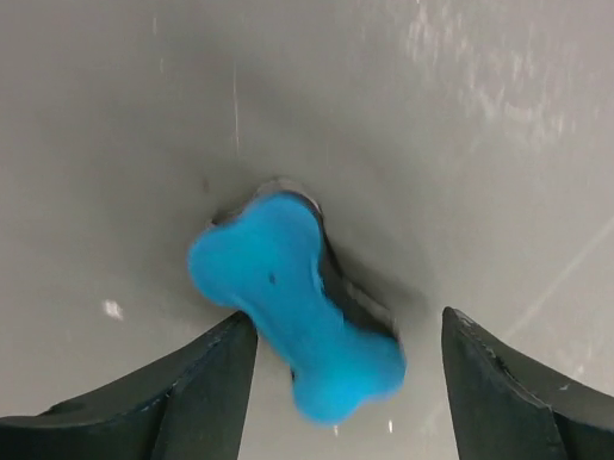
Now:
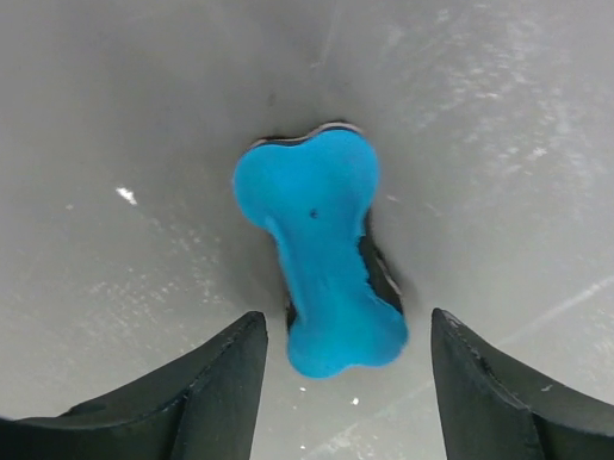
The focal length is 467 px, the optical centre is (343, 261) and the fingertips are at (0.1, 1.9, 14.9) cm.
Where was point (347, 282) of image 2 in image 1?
[328, 330]
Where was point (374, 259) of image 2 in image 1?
[349, 296]
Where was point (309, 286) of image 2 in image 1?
[294, 344]
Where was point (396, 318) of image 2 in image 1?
[389, 348]
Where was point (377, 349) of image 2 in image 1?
[381, 381]
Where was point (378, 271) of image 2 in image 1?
[356, 307]
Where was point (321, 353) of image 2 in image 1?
[328, 400]
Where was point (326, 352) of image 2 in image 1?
[332, 398]
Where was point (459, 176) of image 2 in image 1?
[407, 192]
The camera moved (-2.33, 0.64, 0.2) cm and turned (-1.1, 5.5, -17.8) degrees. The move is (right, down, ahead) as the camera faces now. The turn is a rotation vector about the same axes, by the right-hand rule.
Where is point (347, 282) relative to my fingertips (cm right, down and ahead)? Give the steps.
In image 1: (328, 330)
Lens distortion: small
With the camera's turn undone = (328, 330) rotated by (1.1, -5.5, 17.8) degrees = (264, 307)
Shift in x = 264 - 347 = -83 px
Pixels from centre = 264 - 343 = -79 px
Depth = (focal length · move right - pixels from centre · move ahead) / shift = (467 · (-2.33) - (-79) · 0.2) / (-83) = (-1088.11 - (-15.8)) / (-83) = -1072.31 / (-83) = 12.9 cm
Right of the camera = (x - centre x) · depth / focal length = (347 - 343) · 12.9 / 467 = 0.1 cm
Down from the camera = (y - centre y) · depth / focal length = (282 - 261) · 12.9 / 467 = 0.6 cm
Offset = (right, down, depth) - fingertips = (0.1, 0.6, 12.9) - (0.1, 1.9, 14.9) = (0.0, -1.3, -2.0) cm
Between the fingers? no
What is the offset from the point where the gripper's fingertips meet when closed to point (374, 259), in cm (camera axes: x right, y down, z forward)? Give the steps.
In image 1: (349, 296)
Lens distortion: small
With the camera's turn undone = (349, 296) rotated by (1.1, -5.5, 17.8) degrees = (295, 280)
Shift in x = 295 - 374 = -79 px
Pixels from centre = 295 - 343 = -48 px
Depth = (focal length · move right - pixels from centre · move ahead) / shift = (467 · (-2.33) - (-48) · 0.2) / (-79) = (-1088.11 - (-9.6)) / (-79) = -1078.51 / (-79) = 13.7 cm
Right of the camera = (x - centre x) · depth / focal length = (374 - 343) · 13.7 / 467 = 0.9 cm
Down from the camera = (y - centre y) · depth / focal length = (259 - 261) · 13.7 / 467 = -0.1 cm
Offset = (right, down, depth) - fingertips = (0.9, -0.1, 13.7) - (0.1, 1.9, 14.9) = (0.8, -2.0, -1.2) cm
Between the fingers? no
